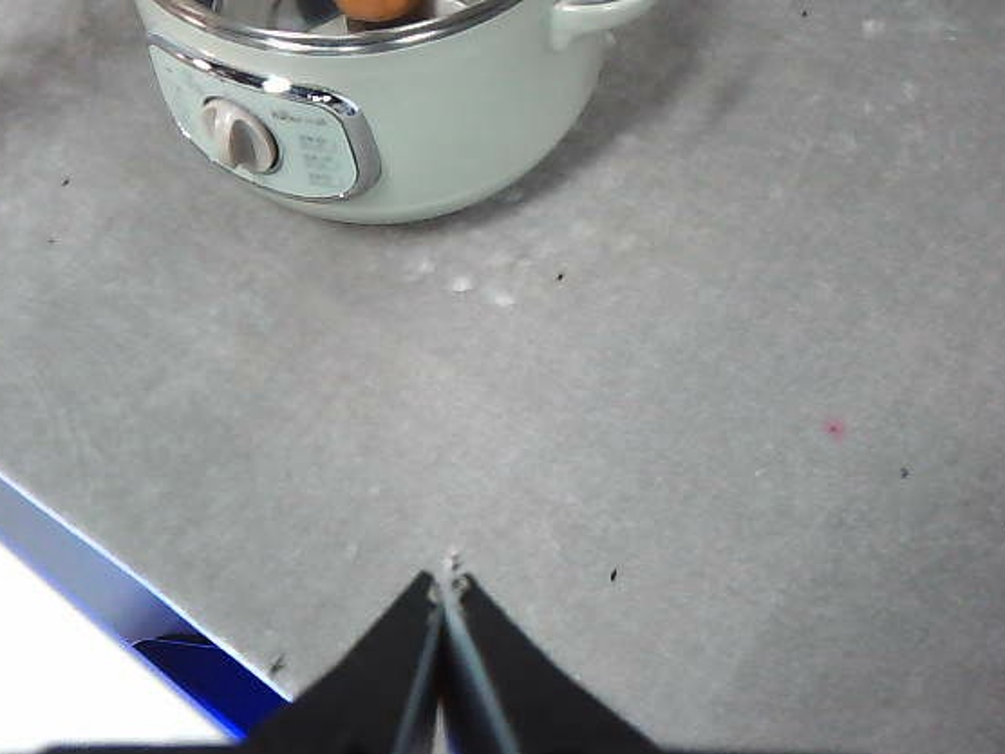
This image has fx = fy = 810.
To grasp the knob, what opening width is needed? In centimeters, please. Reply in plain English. 4.1 cm
